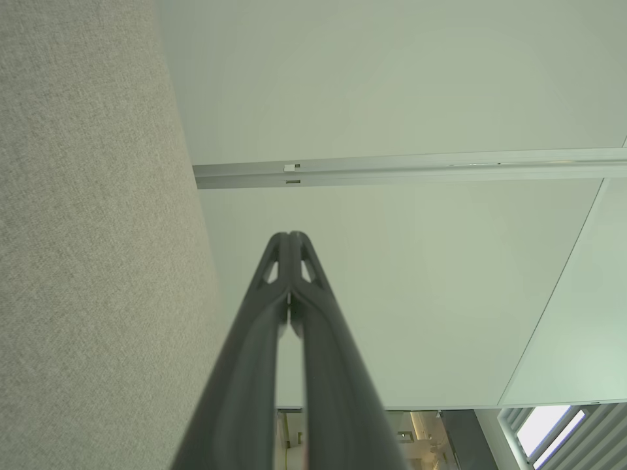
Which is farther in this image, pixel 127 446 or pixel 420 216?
pixel 420 216

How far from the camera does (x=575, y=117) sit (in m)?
0.615

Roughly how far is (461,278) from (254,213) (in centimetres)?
54.9

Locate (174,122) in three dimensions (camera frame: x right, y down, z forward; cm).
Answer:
(-14.6, -11.9, 31.9)

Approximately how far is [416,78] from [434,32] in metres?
0.074

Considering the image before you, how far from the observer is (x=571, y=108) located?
603 mm

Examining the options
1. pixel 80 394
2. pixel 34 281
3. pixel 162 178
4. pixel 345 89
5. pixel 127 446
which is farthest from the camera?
pixel 345 89

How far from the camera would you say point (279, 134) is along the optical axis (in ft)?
2.072

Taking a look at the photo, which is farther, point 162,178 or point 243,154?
point 243,154

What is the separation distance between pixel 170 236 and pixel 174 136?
107 mm

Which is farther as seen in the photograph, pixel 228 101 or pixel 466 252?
pixel 466 252

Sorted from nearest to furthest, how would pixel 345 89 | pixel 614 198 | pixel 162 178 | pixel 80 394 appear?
pixel 80 394, pixel 162 178, pixel 345 89, pixel 614 198

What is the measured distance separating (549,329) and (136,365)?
43.82 inches

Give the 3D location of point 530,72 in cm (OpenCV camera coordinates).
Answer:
(37.4, -28.2, 56.7)

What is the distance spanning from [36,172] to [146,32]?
19.0 centimetres

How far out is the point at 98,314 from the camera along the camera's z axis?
0.622ft

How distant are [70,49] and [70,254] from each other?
0.122 m

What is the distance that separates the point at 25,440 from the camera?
0.136 metres

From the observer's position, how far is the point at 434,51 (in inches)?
21.37

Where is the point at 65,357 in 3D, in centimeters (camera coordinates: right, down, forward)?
(-13.8, 6.9, 16.2)

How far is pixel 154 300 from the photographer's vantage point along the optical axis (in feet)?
0.868

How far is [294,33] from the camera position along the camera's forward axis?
524 mm

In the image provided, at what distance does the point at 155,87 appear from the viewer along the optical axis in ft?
0.903
